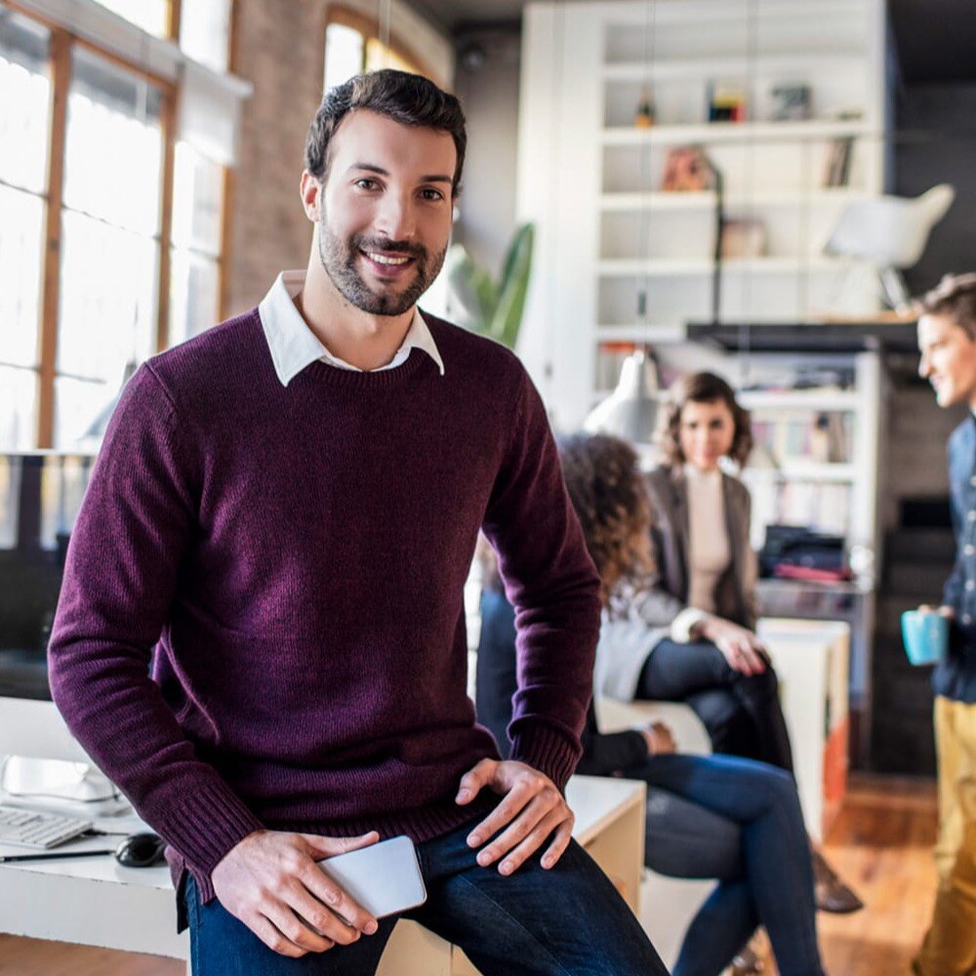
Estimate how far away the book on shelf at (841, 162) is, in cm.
782.4
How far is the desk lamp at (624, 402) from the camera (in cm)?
488.3
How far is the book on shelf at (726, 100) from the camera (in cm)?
824.2
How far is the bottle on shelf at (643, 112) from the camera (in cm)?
834.4
